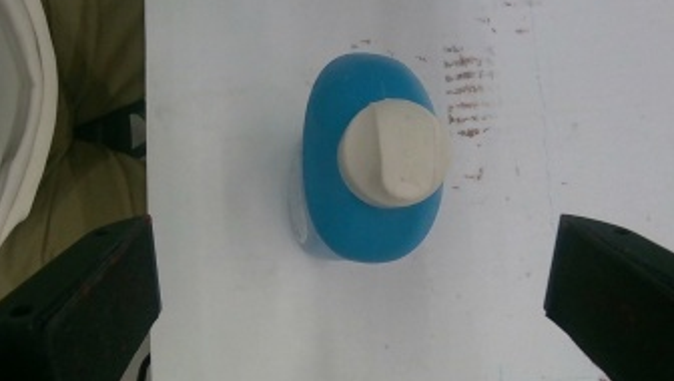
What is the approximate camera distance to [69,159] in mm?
408

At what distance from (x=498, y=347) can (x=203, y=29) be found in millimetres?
323

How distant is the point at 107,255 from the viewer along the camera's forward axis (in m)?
0.074

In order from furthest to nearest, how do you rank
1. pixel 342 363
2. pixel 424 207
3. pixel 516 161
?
pixel 516 161, pixel 342 363, pixel 424 207

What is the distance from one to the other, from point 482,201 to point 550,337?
0.115 meters

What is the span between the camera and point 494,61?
1.158ft

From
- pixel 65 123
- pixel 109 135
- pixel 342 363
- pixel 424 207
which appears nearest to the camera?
pixel 424 207

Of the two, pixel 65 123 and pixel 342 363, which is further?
pixel 65 123

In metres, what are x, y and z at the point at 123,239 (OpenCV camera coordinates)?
(-0.041, 0.009, 0.080)

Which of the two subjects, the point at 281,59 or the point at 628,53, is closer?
the point at 281,59

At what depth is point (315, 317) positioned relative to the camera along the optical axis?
1.018 ft

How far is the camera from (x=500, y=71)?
353 mm

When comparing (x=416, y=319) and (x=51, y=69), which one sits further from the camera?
(x=51, y=69)

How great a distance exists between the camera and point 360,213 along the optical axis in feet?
0.487

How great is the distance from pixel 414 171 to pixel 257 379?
23.8 cm

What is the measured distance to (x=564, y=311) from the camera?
0.311 feet

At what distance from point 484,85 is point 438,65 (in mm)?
40

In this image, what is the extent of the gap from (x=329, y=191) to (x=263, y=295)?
0.181 meters

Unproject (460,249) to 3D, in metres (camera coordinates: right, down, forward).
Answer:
(0.092, 0.045, 0.332)

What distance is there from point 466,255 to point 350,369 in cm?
12.1

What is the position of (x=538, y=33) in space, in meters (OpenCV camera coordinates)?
(0.161, -0.126, 0.362)

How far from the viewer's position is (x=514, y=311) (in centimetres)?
33.2

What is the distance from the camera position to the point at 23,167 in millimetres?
354
